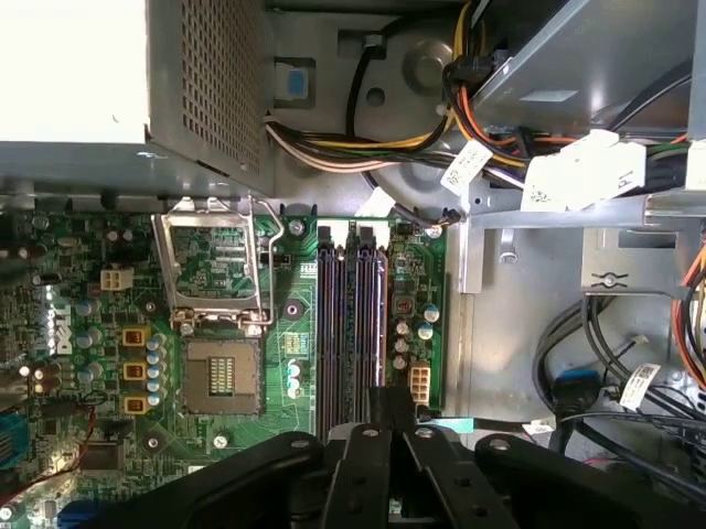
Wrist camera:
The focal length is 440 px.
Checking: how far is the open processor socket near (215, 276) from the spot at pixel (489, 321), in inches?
6.1
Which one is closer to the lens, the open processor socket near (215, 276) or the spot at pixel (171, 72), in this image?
spot at pixel (171, 72)
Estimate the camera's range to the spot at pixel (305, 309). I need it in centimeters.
23.3
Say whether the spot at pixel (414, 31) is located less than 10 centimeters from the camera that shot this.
No.
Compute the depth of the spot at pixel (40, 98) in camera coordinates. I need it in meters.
0.083
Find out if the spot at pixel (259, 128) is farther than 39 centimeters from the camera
No.
